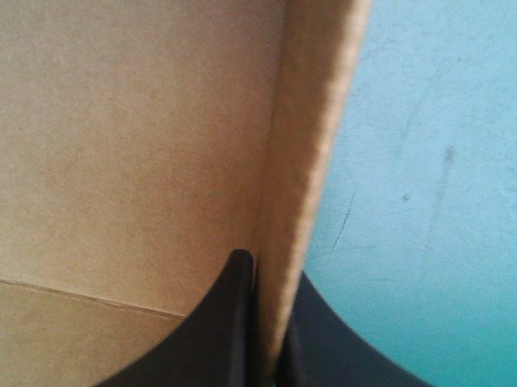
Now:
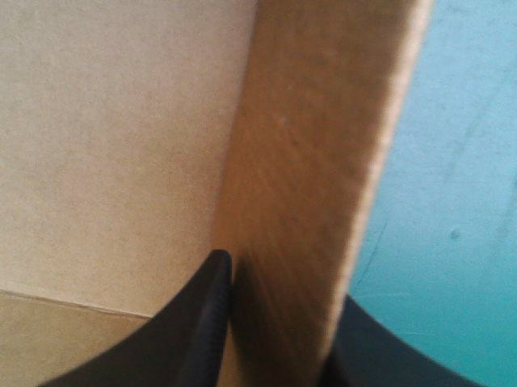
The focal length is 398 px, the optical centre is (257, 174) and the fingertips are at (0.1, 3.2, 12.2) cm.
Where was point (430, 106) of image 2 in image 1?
[381, 105]
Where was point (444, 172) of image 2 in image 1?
[394, 151]
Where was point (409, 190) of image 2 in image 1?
[370, 166]
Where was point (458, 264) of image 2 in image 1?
[409, 220]
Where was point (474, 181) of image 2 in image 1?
[416, 157]
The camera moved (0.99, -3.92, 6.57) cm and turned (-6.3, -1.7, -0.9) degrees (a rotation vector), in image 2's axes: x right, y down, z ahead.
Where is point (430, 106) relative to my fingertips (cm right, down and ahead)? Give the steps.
Match in image 1: (381, 105)
Lens distortion: small
Without the rotation = (381, 105) rotated by (6.3, 1.7, 0.9) degrees = (399, 60)
Shift in y = 60 − 106 = -46 px
Pixels from centre = 60 − 174 = -114 px
Depth = (focal length × move down − pixels from centre × move ahead) ÷ shift = (398 × (-3.92) − (-114) × 6.57) ÷ (-46) = (-1560.16 − (-748.98)) ÷ (-46) = -811.18 ÷ (-46) = 17.6 cm
Right of the camera = (x − centre x) × depth ÷ focal length = (430 − 257) × 17.6 ÷ 398 = 7.7 cm
Down from the camera = (y − centre y) × depth ÷ focal length = (106 − 174) × 17.6 ÷ 398 = -3.0 cm
From the fingertips = (right, down, depth) − fingertips = (7.7, -3.0, 17.6) − (0.1, 3.2, 12.2) = (7.6, -6.2, 5.4) cm
Between the fingers? no
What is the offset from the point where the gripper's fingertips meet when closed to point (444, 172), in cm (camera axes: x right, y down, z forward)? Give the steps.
Match in image 1: (394, 151)
Lens distortion: small
Without the rotation = (394, 151) rotated by (6.3, 1.7, 0.9) degrees = (410, 108)
Shift in y = 108 − 172 = -64 px
Pixels from centre = 108 − 174 = -66 px
Depth = (focal length × move down − pixels from centre × move ahead) ÷ shift = (398 × (-3.92) − (-66) × 6.57) ÷ (-64) = (-1560.16 − (-433.62)) ÷ (-64) = -1126.54 ÷ (-64) = 17.6 cm
Right of the camera = (x − centre x) × depth ÷ focal length = (444 − 257) × 17.6 ÷ 398 = 8.3 cm
Down from the camera = (y − centre y) × depth ÷ focal length = (172 − 174) × 17.6 ÷ 398 = -0.1 cm
From the fingertips = (right, down, depth) − fingertips = (8.3, -0.1, 17.6) − (0.1, 3.2, 12.2) = (8.2, -3.3, 5.4) cm
Between the fingers? no
